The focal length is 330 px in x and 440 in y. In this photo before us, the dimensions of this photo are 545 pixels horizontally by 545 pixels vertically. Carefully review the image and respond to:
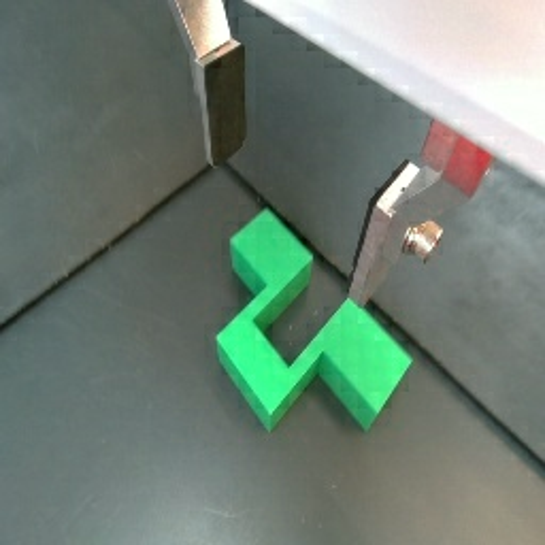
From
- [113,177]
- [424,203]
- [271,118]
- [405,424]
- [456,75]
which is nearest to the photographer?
[456,75]

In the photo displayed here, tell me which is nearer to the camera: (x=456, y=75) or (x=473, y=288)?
(x=456, y=75)

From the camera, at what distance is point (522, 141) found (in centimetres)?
6.0

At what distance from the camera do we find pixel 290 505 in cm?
23.0

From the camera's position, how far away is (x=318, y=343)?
253 millimetres

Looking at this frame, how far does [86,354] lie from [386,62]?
283 mm

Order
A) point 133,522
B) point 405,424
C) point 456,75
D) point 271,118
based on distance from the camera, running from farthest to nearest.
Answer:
1. point 271,118
2. point 405,424
3. point 133,522
4. point 456,75

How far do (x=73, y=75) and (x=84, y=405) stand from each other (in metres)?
0.22

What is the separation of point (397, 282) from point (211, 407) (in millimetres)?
175

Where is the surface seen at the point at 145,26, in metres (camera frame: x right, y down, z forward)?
(-0.119, -0.185, 0.328)

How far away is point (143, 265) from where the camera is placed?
1.049 ft

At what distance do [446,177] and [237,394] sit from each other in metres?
0.21

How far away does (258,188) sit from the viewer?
0.36 meters

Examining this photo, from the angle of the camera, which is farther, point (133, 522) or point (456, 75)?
point (133, 522)

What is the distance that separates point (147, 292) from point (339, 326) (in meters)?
0.17

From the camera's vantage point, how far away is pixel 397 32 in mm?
67

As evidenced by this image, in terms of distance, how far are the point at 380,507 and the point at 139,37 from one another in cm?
37.3

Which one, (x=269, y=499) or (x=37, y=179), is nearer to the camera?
(x=269, y=499)

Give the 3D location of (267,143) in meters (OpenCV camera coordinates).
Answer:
(0.001, -0.104, 0.353)

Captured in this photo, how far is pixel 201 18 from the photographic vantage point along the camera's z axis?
0.14m

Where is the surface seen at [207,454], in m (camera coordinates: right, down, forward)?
(-0.043, 0.099, 0.243)

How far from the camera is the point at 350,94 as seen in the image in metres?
0.31

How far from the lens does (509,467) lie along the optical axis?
0.24 meters
